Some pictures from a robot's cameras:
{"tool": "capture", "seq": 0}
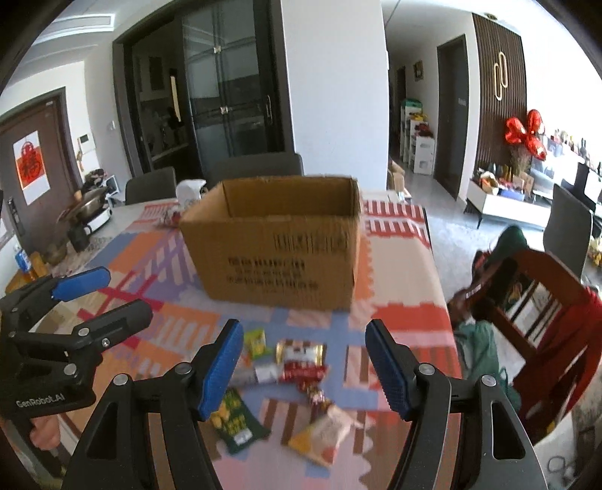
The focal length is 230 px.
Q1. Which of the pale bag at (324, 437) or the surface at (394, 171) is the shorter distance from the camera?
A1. pale bag at (324, 437)

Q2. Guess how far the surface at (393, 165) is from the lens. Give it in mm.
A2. 1463

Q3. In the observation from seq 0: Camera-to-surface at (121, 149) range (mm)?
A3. 1427

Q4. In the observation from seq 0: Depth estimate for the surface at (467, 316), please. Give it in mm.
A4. 425

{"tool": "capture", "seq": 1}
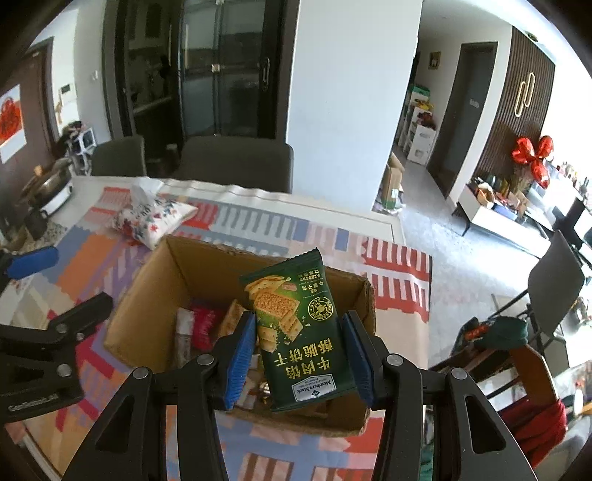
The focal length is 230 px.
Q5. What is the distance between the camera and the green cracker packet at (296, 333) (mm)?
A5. 110

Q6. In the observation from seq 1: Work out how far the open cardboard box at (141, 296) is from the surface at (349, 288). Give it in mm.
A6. 217

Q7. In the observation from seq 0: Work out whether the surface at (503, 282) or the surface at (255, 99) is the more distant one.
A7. surface at (255, 99)

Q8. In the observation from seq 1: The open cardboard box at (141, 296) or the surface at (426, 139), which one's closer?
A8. open cardboard box at (141, 296)

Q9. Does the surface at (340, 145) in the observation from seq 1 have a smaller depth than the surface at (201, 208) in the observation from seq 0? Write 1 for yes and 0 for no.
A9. 0

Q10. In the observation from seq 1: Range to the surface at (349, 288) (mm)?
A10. 225

